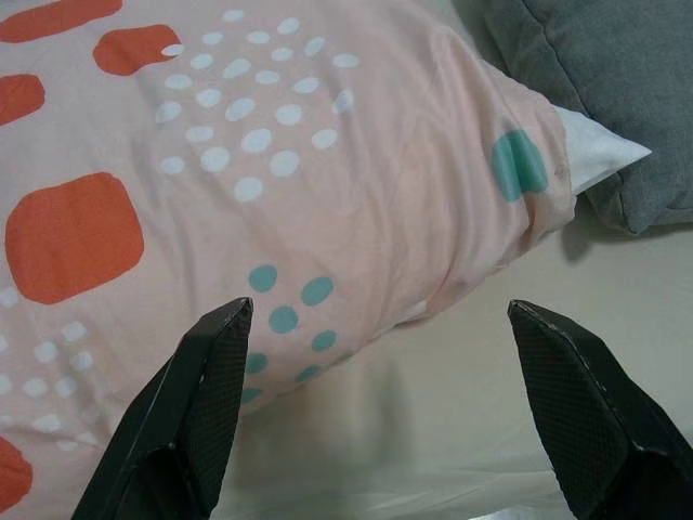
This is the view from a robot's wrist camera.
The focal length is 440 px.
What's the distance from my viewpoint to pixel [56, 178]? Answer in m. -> approximately 0.213 meters
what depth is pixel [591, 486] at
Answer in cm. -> approximately 7.5 centimeters
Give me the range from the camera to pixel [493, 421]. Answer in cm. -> approximately 28.5 centimeters
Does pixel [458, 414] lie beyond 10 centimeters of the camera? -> yes
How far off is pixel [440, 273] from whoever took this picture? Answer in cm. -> approximately 24.0 centimeters
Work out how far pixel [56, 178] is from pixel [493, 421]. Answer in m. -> approximately 0.288 meters
